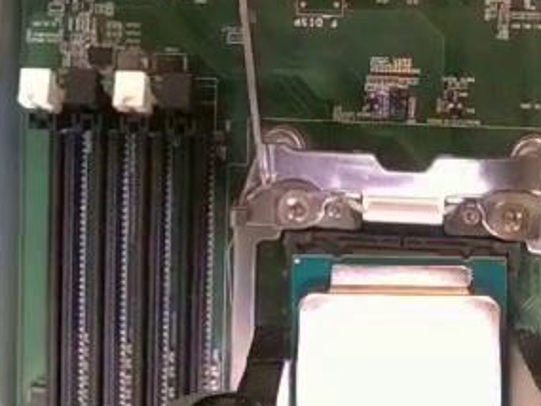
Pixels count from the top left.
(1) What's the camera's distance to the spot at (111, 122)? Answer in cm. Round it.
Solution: Around 17cm
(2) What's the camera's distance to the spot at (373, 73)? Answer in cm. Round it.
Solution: Around 16cm
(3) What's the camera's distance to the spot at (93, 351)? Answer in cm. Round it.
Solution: Around 18cm
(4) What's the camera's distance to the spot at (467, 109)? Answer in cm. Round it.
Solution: Around 16cm
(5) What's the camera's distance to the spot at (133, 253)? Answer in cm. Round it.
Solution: Around 18cm
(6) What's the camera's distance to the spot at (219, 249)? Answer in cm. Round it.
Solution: Around 17cm
